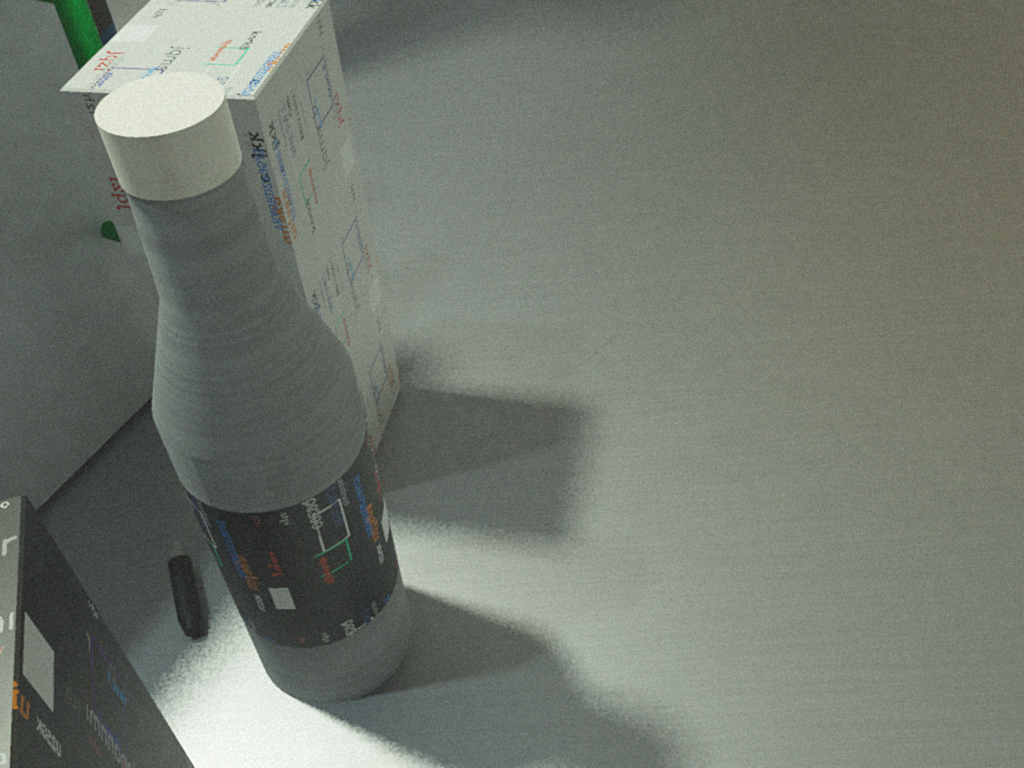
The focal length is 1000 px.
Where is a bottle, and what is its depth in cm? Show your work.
Pixel: (257, 403)
Edges: (157, 428), (343, 346)
Apparent size = √((343 - 157)² + (428 - 346)²) = 203 px
Real size ≈ 5.8 cm
Distance from the camera = focal length · real size / apparent size = 1000 · 5.8 / 203 = 28.6 cm
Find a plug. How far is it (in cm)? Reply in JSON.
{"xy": [184, 590], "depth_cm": 40.4}
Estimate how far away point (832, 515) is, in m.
0.42
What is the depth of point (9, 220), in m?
0.39
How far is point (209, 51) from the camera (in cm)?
33.2
